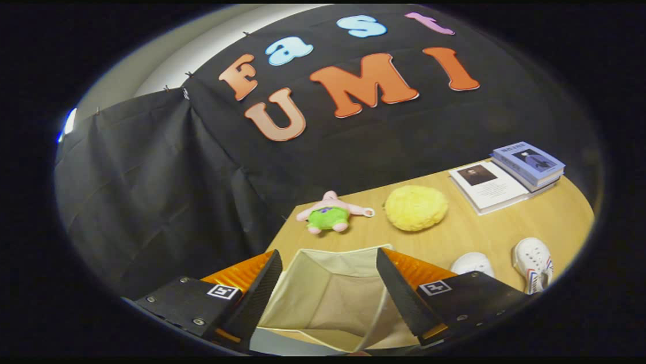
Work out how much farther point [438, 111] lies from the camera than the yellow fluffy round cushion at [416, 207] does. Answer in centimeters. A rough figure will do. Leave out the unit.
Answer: 24
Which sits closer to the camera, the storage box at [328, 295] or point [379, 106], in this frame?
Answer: storage box at [328, 295]
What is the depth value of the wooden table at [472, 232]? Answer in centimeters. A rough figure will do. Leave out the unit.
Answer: 31
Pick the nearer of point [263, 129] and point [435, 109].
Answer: point [435, 109]
